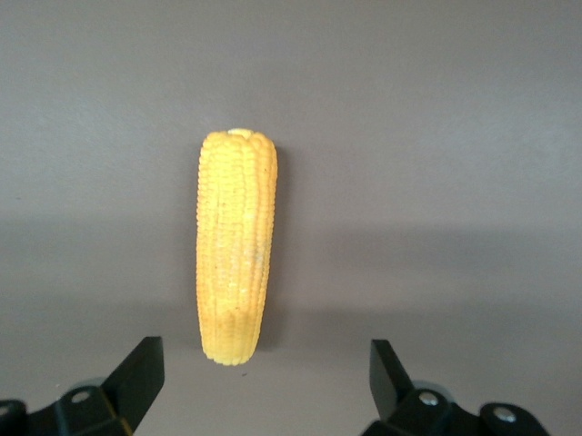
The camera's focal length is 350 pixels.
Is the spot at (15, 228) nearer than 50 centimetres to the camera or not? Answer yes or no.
yes
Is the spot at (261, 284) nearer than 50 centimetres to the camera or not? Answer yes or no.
yes
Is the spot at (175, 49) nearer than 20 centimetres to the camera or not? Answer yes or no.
no
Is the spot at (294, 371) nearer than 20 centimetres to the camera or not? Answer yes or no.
no
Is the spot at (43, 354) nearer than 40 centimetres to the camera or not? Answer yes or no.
yes
